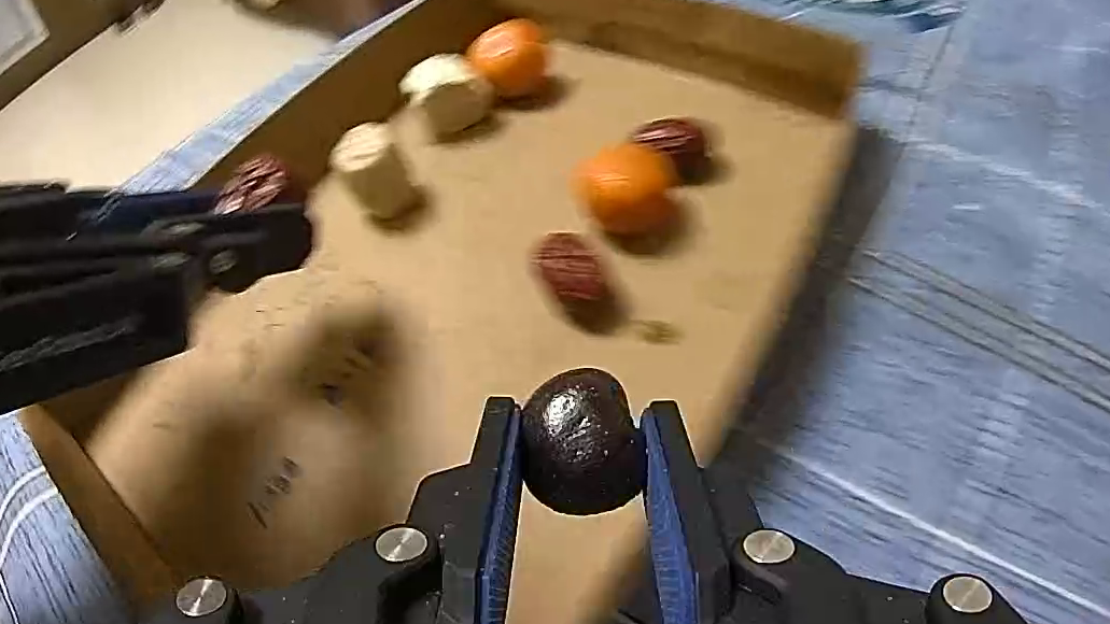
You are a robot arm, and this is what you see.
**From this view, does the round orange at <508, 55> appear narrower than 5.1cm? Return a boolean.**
True

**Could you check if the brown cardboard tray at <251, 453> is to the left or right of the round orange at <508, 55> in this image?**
Left.

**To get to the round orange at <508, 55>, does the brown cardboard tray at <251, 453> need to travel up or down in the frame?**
Up.

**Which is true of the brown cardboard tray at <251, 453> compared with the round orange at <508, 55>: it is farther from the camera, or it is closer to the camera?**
Closer.

